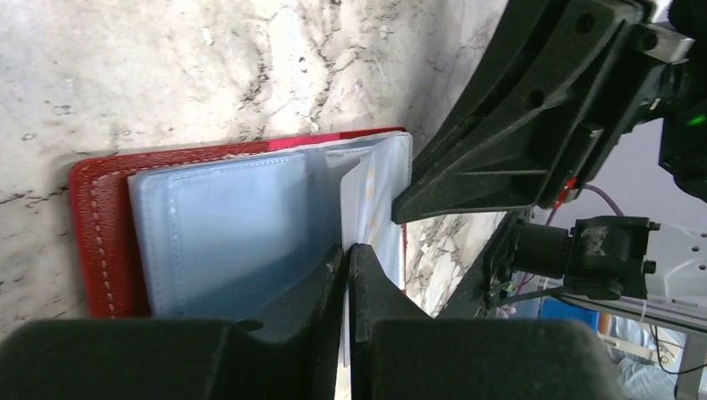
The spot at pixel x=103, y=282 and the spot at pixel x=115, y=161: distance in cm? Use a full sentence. The distance of the spot at pixel x=103, y=282 from the spot at pixel x=115, y=161 is about 3.0 centimetres.
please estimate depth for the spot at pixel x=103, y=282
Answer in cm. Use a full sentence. The camera depth at the spot at pixel x=103, y=282 is 9.6 centimetres.
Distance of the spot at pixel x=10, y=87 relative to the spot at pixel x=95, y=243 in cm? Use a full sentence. The spot at pixel x=95, y=243 and the spot at pixel x=10, y=87 are 3.7 centimetres apart.
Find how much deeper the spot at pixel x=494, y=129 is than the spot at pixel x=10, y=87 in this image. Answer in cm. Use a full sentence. The spot at pixel x=494, y=129 sits deeper in the scene than the spot at pixel x=10, y=87, by 9.1 centimetres.
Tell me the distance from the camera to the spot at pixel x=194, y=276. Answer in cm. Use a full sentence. The spot at pixel x=194, y=276 is at a depth of 11.1 centimetres.
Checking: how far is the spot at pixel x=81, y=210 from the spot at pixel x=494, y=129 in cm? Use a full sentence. Taking depth into account, the spot at pixel x=81, y=210 and the spot at pixel x=494, y=129 are 15.2 centimetres apart.
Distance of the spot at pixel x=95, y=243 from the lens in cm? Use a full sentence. By my estimate, the spot at pixel x=95, y=243 is 9.4 centimetres from the camera.
